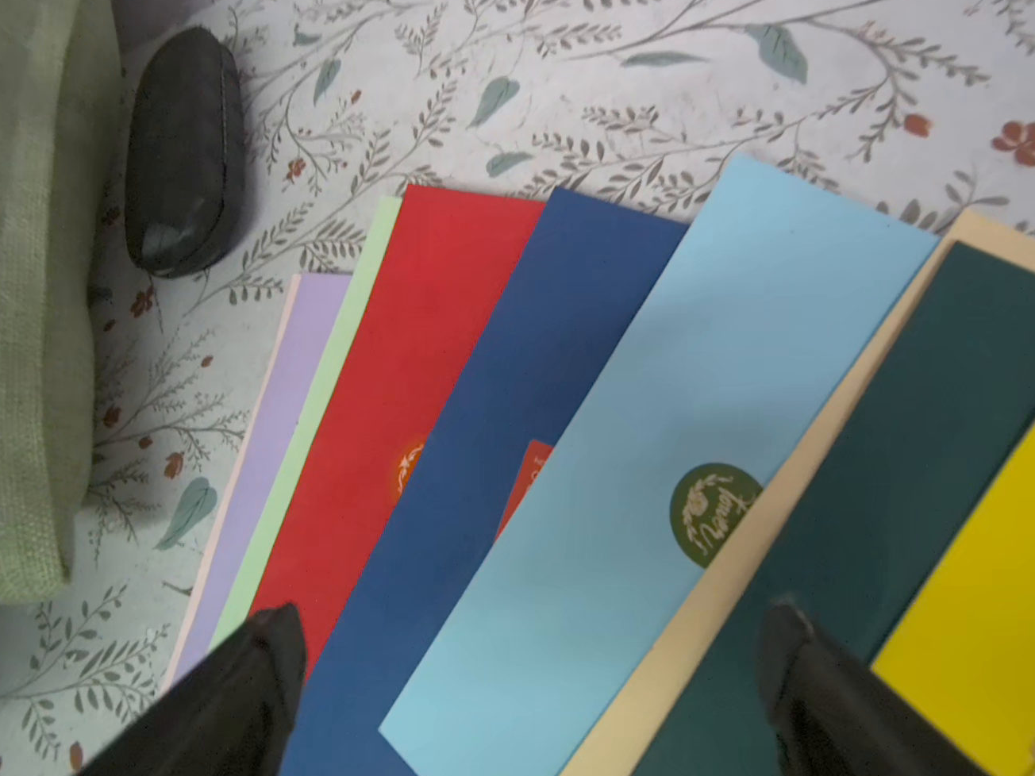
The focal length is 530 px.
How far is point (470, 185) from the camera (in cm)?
25.3
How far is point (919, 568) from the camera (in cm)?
15.0
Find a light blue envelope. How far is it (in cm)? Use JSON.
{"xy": [791, 268], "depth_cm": 18.7}
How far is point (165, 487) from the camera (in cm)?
24.2
